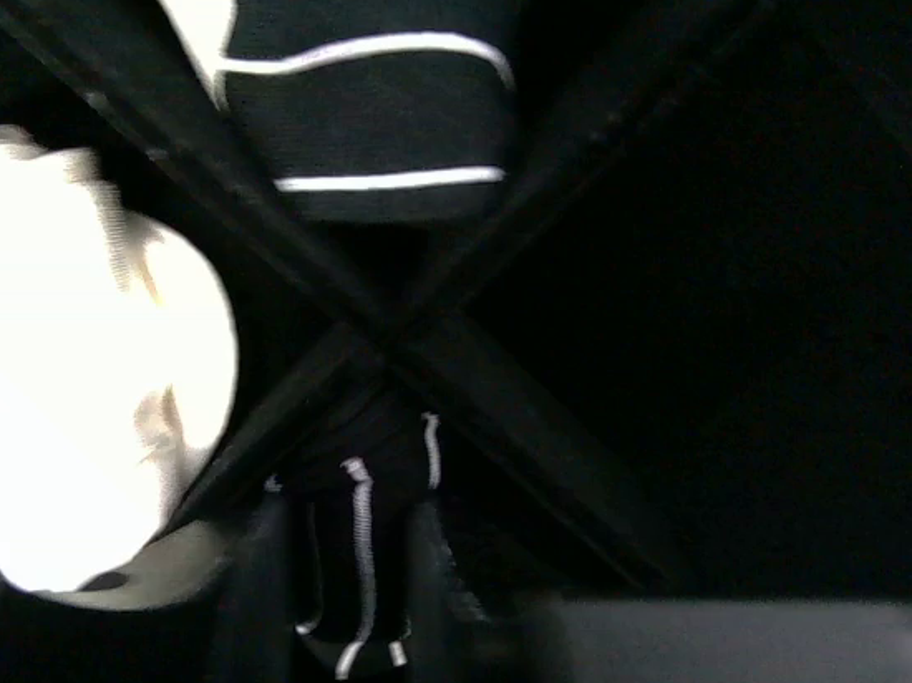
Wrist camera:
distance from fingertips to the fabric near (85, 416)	59 mm.
